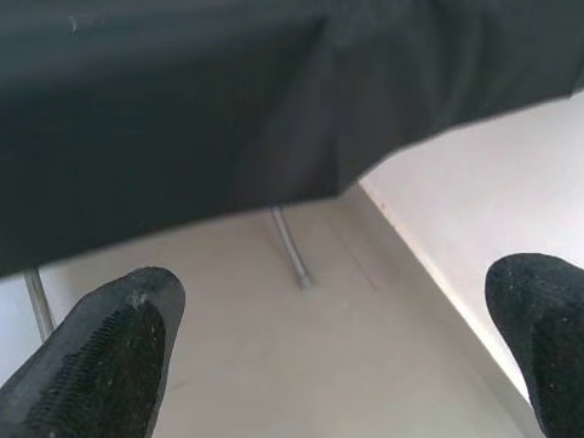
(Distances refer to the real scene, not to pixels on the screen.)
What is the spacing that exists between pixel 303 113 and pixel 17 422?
24.0cm

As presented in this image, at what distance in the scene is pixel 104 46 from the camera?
0.714ft

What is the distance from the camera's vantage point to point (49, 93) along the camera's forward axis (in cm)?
21.2

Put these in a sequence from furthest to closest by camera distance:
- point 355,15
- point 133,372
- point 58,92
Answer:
point 355,15 > point 58,92 > point 133,372

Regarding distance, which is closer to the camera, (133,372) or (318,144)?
(133,372)

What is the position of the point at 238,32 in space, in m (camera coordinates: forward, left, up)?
(0.243, 0.026, 0.092)

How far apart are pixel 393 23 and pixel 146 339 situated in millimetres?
252

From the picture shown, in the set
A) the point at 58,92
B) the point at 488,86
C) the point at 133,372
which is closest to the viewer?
the point at 133,372

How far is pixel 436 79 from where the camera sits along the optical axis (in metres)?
0.318

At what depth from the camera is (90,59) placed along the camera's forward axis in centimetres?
21.5

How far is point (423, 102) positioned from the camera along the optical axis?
1.068 feet

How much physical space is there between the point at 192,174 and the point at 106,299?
0.645 feet

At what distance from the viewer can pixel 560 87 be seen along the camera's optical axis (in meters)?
0.400

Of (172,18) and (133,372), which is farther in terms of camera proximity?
(172,18)

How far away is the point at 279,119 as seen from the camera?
10.88 inches

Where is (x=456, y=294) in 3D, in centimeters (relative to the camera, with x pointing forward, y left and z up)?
(92.1, -30.9, -14.2)

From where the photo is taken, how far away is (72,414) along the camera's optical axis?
6.3 cm

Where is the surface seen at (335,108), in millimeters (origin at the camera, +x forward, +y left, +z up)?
(289, -25, 65)

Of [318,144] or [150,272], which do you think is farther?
[318,144]

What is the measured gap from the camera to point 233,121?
26.3cm

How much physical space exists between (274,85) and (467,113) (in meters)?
0.168

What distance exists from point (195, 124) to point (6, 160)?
0.087 metres

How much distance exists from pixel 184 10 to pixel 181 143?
64mm
